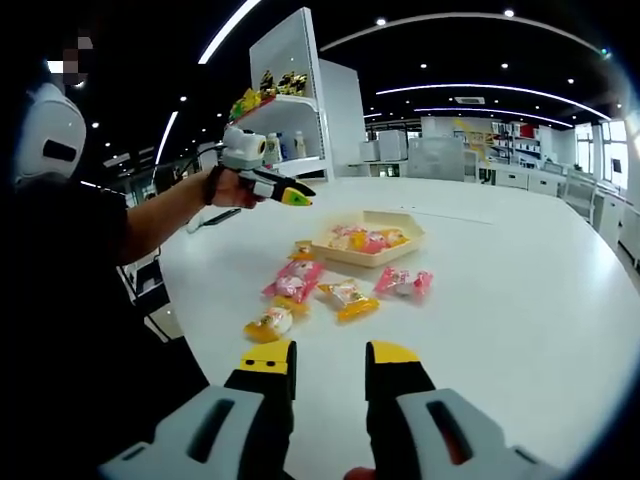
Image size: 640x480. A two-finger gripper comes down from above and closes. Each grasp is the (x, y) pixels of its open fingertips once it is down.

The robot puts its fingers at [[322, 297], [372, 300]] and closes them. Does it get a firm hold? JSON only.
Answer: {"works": false, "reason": "too_narrow"}

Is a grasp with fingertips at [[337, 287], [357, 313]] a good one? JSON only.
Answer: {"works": false, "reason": "slips"}

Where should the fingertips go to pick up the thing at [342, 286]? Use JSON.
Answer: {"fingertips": [[322, 308], [369, 290]]}

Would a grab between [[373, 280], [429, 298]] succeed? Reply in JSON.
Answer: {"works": true}

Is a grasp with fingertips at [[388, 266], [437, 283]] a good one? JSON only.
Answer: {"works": false, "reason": "blocked"}

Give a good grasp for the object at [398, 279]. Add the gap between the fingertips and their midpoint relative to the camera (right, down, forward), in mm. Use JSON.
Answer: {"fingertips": [[372, 281], [435, 291]], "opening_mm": 86, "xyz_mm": [96, 60, 257]}

